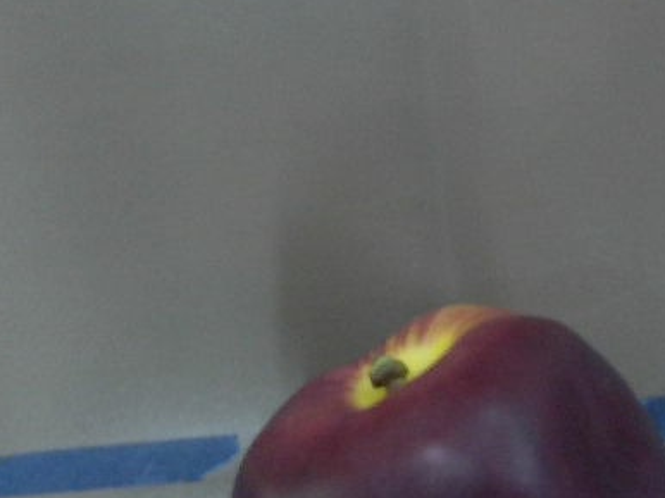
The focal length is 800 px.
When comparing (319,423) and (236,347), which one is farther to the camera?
(236,347)

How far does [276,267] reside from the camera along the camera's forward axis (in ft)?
0.587

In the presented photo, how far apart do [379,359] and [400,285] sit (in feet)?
0.069

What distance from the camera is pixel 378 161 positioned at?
0.174 metres

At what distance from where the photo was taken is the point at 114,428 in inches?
7.37

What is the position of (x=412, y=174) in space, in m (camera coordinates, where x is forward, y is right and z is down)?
(0.173, 0.017, -0.016)

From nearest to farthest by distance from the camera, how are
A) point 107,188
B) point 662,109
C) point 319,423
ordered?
point 319,423, point 662,109, point 107,188

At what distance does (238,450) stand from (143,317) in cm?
3.7

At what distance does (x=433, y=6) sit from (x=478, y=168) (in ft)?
0.117

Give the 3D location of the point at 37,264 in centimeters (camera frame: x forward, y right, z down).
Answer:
(18.9, -6.7, 0.4)

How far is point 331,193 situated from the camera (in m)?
0.176

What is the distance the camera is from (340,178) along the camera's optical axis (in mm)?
176

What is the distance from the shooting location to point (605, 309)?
0.547 ft

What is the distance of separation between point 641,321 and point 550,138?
0.044 m

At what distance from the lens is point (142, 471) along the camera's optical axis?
186mm

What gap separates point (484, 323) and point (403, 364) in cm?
1.9

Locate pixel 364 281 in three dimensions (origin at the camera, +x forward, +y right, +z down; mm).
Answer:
(176, 7, 7)

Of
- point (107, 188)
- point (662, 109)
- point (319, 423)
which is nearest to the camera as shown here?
point (319, 423)

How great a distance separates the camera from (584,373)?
14.8 cm

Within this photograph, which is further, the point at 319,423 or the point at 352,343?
the point at 352,343

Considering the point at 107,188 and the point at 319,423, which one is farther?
the point at 107,188

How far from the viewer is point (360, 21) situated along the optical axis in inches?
6.85

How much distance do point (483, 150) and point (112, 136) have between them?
8.2 cm
